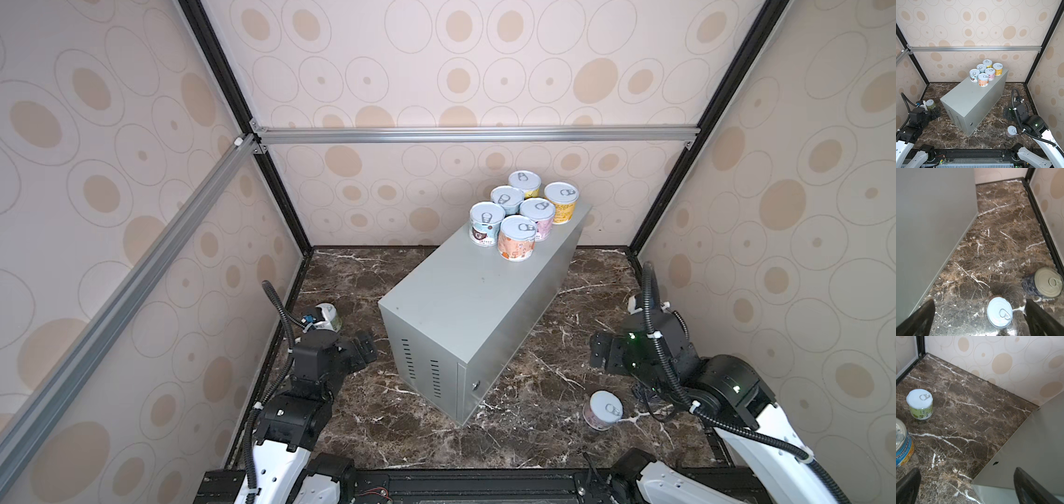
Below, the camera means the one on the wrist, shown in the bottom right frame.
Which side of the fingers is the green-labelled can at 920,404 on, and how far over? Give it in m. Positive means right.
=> -0.140
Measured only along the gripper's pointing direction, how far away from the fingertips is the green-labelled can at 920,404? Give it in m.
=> 0.220
